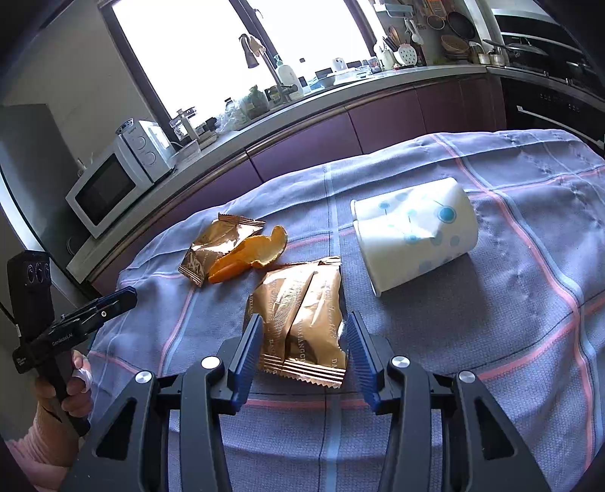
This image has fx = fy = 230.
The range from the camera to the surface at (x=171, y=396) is 62 millimeters.
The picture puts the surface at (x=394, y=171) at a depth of 236 millimeters.
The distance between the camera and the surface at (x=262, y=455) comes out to 99 millimeters.
